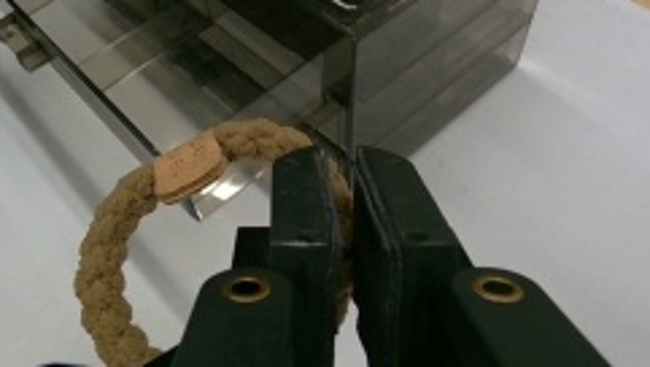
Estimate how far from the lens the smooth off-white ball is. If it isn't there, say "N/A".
N/A

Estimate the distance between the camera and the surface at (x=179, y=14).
~28.7cm.

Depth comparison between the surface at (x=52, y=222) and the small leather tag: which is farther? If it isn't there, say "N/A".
The surface at (x=52, y=222).

